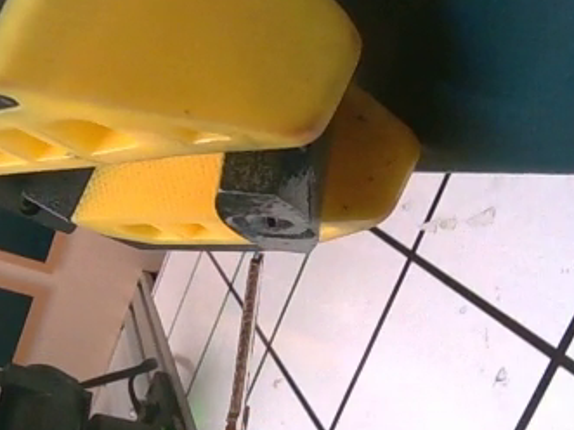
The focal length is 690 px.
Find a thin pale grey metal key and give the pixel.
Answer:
(245, 338)

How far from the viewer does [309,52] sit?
75 mm

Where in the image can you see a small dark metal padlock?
(267, 205)

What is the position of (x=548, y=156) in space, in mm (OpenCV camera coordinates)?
(28, -6, 78)

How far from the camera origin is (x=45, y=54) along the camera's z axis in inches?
2.77

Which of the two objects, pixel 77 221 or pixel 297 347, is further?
pixel 297 347

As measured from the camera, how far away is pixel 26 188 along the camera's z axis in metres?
0.134

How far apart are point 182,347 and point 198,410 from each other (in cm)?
8.6

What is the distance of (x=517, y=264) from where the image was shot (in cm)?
26.3

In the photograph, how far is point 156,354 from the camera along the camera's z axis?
0.622m

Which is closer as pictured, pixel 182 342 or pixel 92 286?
pixel 182 342

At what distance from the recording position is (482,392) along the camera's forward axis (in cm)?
25.9

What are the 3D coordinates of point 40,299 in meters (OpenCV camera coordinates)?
(-0.284, 0.097, 0.764)

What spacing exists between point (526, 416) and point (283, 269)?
0.226 meters

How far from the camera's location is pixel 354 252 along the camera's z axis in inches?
14.60

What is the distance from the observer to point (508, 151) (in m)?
0.085

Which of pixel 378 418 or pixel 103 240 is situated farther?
pixel 103 240
